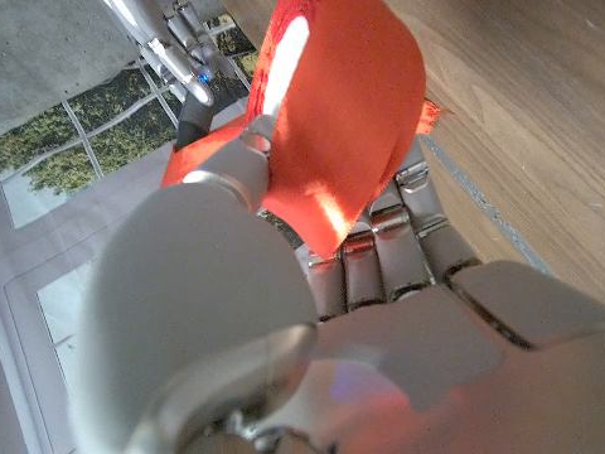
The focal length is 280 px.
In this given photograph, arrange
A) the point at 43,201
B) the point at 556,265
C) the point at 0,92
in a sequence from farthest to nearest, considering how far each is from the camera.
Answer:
1. the point at 0,92
2. the point at 43,201
3. the point at 556,265

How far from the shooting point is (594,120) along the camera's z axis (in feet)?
0.66

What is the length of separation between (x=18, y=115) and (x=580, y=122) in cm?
108.5

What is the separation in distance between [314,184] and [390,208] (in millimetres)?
42

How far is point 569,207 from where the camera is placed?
0.824ft

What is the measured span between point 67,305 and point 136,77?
523mm

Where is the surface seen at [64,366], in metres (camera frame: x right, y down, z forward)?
(-0.438, 0.238, 0.550)

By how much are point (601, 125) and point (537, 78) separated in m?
0.06

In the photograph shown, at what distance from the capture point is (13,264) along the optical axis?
63.0cm

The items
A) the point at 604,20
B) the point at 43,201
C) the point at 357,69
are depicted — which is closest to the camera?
the point at 357,69

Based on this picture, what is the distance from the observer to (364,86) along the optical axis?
0.303 ft

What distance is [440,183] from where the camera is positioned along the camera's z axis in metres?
0.40

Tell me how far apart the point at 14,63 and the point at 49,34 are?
4.07 inches

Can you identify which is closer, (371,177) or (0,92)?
(371,177)

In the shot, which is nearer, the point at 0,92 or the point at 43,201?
the point at 43,201

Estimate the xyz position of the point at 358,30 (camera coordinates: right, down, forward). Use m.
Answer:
(0.019, -0.058, 0.092)

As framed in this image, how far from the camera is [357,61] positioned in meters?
0.09

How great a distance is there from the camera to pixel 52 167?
0.70 m

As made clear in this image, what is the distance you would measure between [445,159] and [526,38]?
16.0 centimetres

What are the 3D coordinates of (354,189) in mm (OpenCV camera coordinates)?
(19, -12, 99)

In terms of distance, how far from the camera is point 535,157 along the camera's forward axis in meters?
0.26

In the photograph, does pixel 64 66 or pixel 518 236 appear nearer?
pixel 518 236

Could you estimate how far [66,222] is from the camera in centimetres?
65.3
